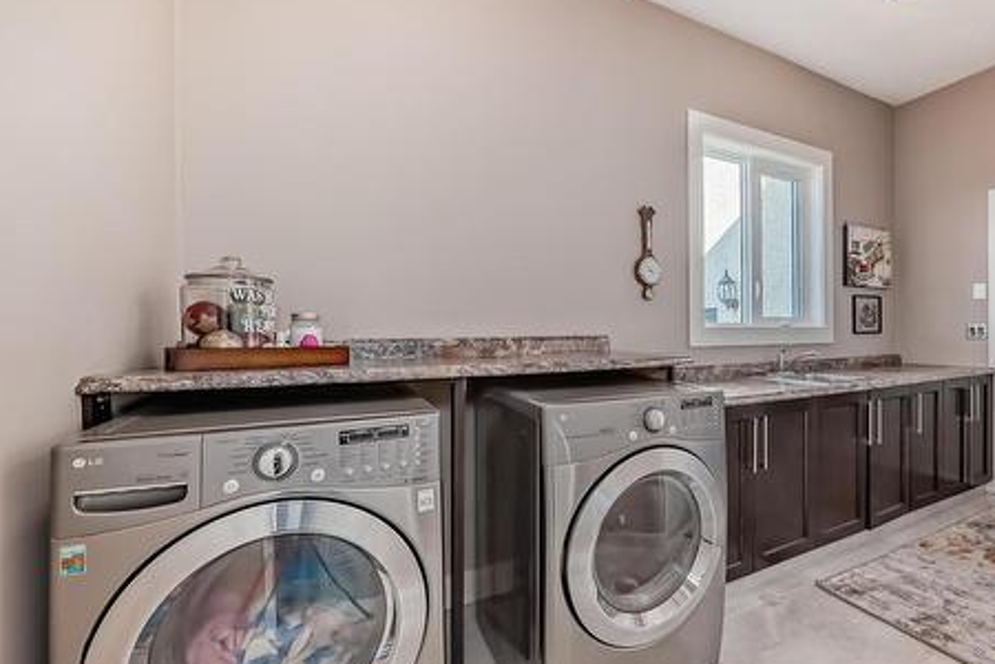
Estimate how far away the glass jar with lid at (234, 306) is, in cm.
134.2
